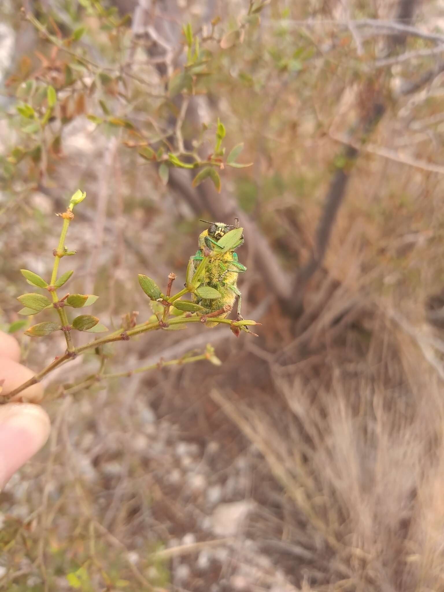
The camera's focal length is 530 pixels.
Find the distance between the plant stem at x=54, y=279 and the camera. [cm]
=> Somewhere near 13 centimetres.
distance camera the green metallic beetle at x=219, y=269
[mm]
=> About 140 millimetres.
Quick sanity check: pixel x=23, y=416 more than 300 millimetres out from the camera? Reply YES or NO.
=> NO
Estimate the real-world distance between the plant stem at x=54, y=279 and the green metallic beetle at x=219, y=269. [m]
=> Around 0.04 metres, point to point.
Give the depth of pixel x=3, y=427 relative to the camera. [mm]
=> Approximately 156 millimetres.
